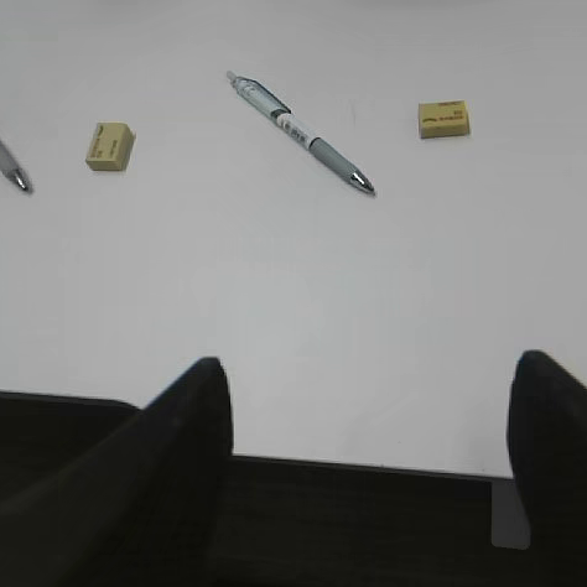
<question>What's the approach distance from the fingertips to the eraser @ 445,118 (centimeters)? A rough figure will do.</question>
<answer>Looks like 31cm.</answer>
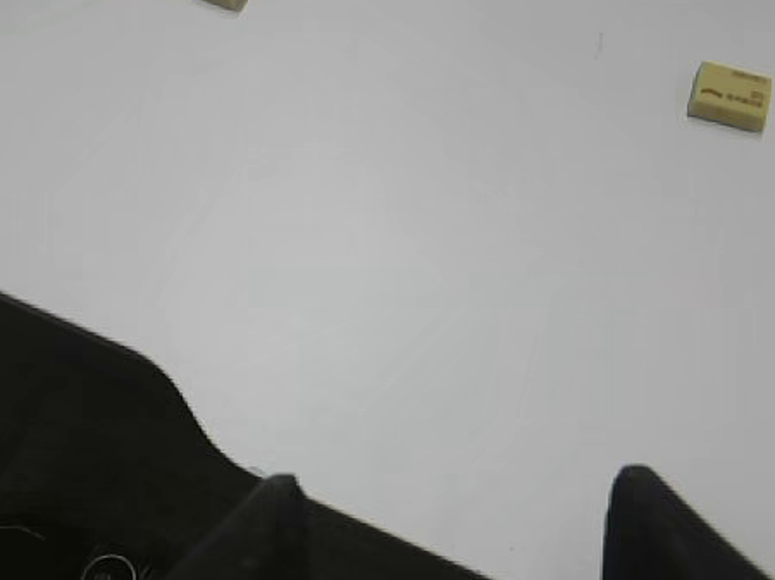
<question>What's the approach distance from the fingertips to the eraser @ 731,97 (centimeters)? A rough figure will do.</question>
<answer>Looks like 27cm.</answer>
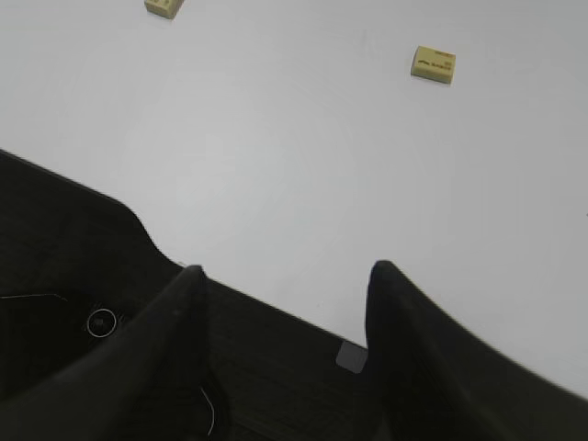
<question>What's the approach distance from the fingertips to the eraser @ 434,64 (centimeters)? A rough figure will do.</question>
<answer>Looks like 27cm.</answer>
